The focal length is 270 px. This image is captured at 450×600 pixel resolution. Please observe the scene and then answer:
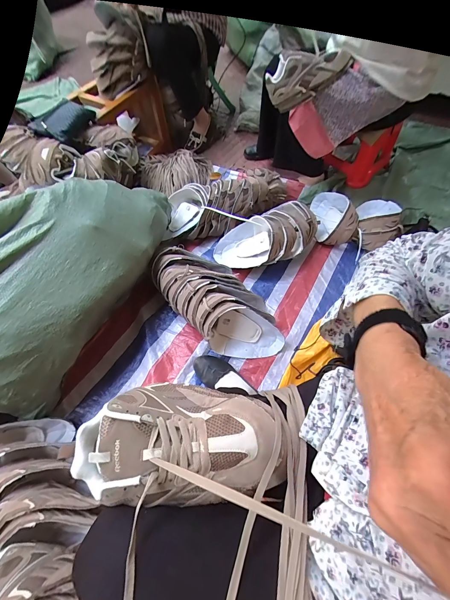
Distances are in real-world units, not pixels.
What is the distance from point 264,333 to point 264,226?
15.20 inches

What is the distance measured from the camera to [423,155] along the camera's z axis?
125.4 cm

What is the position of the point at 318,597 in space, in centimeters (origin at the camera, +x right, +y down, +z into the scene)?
(9.6, 30.5, 27.5)

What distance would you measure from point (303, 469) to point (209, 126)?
150.3cm

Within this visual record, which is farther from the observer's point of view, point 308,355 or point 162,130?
point 162,130

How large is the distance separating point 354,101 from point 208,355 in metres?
1.000

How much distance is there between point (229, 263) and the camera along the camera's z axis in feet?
3.318

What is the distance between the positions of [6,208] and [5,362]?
0.361 m

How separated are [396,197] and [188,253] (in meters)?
1.137

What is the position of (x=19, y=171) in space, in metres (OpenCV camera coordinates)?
(-0.657, -0.411, 0.857)

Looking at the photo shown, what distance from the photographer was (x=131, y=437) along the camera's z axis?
0.318 m

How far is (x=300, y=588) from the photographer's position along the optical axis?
0.896 feet

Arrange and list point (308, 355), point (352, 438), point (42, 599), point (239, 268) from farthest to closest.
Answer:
point (239, 268) > point (308, 355) > point (42, 599) > point (352, 438)

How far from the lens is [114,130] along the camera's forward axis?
943mm

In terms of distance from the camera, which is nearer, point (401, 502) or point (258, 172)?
point (401, 502)

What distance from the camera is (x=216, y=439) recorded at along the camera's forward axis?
0.316 meters

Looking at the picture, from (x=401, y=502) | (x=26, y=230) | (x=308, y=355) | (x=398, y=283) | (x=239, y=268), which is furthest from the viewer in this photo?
(x=239, y=268)

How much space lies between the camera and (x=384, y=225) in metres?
0.950

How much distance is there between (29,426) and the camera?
69.9 cm

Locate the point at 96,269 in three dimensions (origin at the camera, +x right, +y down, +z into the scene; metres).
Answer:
(-0.323, -0.078, 0.673)

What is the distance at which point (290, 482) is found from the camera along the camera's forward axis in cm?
31.8

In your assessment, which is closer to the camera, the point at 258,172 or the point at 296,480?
the point at 296,480

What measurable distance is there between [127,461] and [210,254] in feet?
2.662
